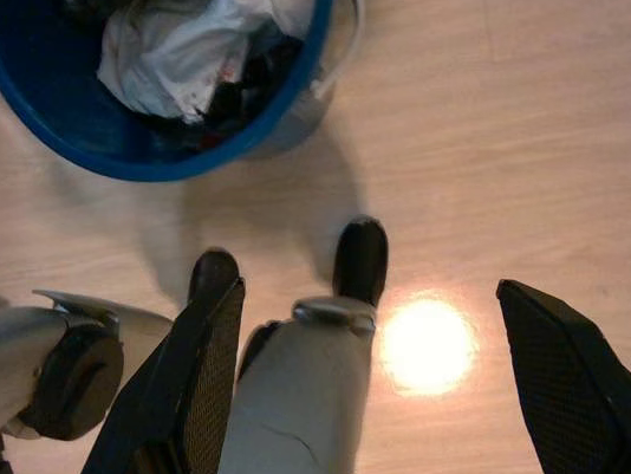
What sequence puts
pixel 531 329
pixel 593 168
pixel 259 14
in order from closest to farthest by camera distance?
1. pixel 531 329
2. pixel 259 14
3. pixel 593 168

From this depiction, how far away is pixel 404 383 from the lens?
61.0 centimetres

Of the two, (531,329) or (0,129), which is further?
(0,129)

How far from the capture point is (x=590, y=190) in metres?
0.573

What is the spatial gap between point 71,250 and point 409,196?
0.466 m

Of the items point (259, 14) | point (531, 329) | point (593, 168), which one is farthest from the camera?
point (593, 168)

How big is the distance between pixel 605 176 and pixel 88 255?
26.86 inches

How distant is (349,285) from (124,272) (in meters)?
0.313

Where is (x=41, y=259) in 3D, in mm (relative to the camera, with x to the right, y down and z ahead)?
(-381, 32, 672)

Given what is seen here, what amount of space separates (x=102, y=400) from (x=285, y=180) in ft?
1.177

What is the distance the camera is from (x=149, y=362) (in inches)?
3.11

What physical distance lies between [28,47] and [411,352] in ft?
1.755

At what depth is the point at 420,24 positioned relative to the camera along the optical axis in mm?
590

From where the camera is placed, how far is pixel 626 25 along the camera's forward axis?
22.28 inches

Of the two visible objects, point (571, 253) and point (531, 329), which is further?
point (571, 253)

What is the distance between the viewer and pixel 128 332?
385mm

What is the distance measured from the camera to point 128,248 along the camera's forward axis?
65.6 centimetres

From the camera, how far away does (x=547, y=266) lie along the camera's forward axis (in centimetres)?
58.0

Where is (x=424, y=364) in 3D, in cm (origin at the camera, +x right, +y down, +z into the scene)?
(14.0, 16.3, 60.4)

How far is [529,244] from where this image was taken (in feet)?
1.910

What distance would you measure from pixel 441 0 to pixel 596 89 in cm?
21.9

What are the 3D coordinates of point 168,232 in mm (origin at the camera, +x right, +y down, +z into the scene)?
(-198, -6, 649)

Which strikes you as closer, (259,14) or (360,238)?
(259,14)
